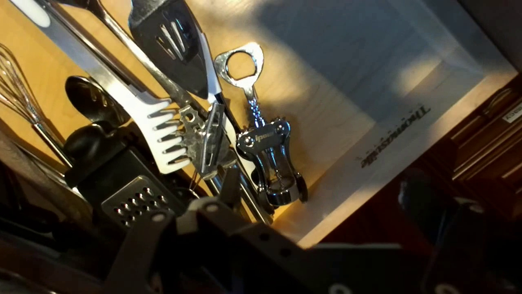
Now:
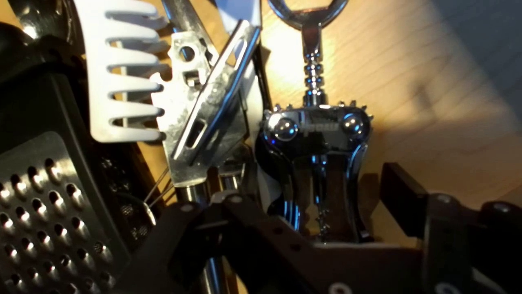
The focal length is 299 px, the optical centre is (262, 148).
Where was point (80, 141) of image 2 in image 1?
[156, 176]
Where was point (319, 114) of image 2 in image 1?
[263, 129]
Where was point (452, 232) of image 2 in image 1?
on the gripper
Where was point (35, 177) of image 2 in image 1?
[140, 196]
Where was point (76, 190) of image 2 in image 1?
[162, 196]
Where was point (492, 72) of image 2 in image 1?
[340, 87]
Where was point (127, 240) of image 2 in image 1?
hidden
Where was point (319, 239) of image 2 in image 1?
[278, 182]
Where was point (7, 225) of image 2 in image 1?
[133, 219]
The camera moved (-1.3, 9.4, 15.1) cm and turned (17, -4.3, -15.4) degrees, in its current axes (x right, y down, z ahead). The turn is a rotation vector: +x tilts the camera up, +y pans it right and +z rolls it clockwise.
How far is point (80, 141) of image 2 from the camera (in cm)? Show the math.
Match in image 1: (156, 176)
Lens distortion: small
Without the rotation = (156, 176) rotated by (-17, 4.3, 15.4) degrees = (159, 239)
Parallax in y = 239 − 141 = 98 px
Pixels from centre = 239 − 148 = 91 px
Depth = (focal length × move down − pixels from centre × move ahead) / parallax = (299 × 9.4 − 91 × 15.1) / 98 = (2810.6 − 1374.1) / 98 = 1436.5 / 98 = 14.7 cm
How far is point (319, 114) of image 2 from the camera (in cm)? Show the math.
Match in image 1: (263, 129)
Lens distortion: small
Without the rotation = (263, 129) rotated by (-17, 4.3, 15.4) degrees = (279, 222)
Parallax in y = 222 − 114 = 108 px
Pixels from centre = 222 − 148 = 74 px
Depth = (focal length × move down − pixels from centre × move ahead) / parallax = (299 × 9.4 − 74 × 15.1) / 108 = (2810.6 − 1117.4) / 108 = 1693.2 / 108 = 15.7 cm
